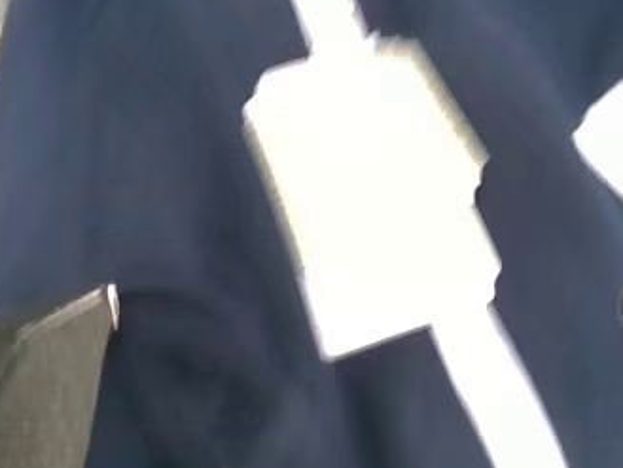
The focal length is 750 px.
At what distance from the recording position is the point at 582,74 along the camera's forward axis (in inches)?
10.14

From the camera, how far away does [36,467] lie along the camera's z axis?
75mm

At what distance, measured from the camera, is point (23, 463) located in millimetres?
72

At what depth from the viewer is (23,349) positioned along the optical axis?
2.88 inches

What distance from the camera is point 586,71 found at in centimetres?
25.9

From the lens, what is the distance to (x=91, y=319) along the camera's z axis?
94 mm

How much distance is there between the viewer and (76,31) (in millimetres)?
231

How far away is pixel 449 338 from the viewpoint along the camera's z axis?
21.8 centimetres
